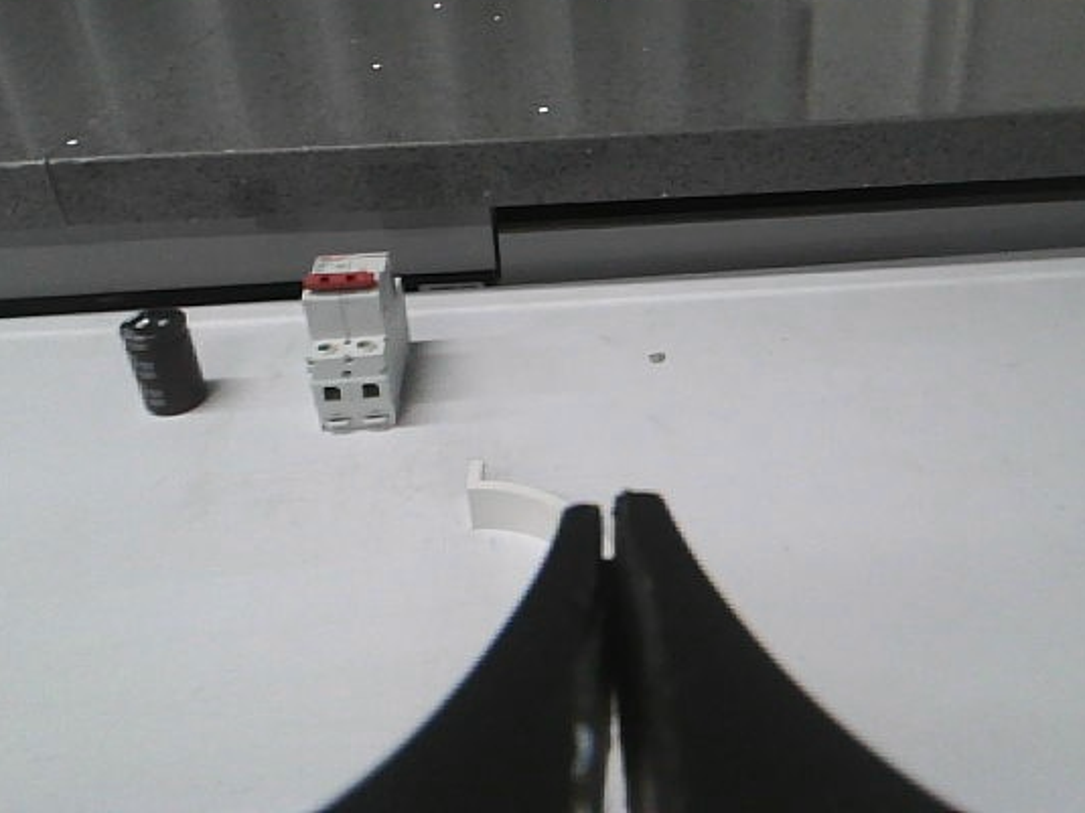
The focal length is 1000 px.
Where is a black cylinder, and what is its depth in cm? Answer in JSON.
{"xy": [157, 341], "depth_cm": 46.1}
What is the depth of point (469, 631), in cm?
36.4
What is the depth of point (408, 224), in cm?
57.1
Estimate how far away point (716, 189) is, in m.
0.559
